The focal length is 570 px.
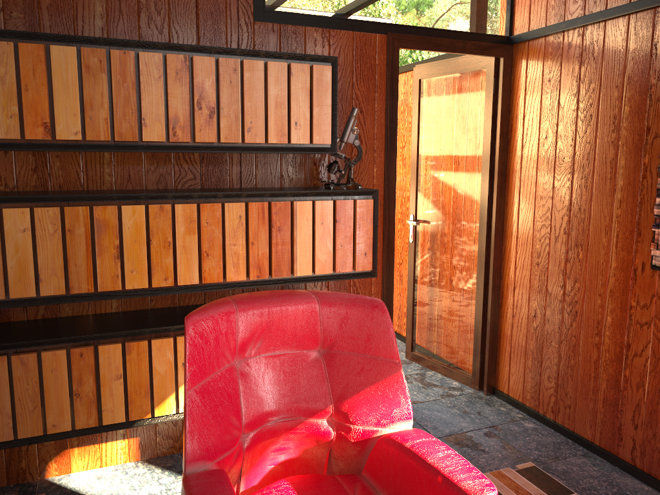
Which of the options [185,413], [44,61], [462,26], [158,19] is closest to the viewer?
[185,413]

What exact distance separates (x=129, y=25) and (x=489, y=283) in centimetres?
220

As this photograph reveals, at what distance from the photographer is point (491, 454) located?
8.58 feet

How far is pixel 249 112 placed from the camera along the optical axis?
2.19 meters

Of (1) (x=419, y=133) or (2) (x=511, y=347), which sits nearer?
(2) (x=511, y=347)

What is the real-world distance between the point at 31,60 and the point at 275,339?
1245 millimetres

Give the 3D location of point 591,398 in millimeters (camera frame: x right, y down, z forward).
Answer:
(1211, 701, 2649)

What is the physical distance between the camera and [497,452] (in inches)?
104

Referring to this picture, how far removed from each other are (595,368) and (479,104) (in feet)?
4.95

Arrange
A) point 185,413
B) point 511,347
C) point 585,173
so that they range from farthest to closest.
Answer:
point 511,347 > point 585,173 > point 185,413

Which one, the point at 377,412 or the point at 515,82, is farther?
the point at 515,82

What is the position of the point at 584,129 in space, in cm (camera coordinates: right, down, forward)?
(116, -54, 260)

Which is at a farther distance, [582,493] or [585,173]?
[585,173]

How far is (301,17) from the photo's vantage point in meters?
2.55

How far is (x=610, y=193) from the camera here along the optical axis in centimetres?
249

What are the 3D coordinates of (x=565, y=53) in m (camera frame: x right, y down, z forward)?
(1.10, -0.91, 2.68)

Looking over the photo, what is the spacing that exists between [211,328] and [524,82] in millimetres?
2250

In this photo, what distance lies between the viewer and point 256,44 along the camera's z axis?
2481 mm

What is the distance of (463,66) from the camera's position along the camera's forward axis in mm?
3231

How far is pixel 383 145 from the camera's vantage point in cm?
279

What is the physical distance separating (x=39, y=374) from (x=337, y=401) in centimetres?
118

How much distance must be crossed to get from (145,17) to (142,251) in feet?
3.13

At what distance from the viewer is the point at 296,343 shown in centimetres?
160
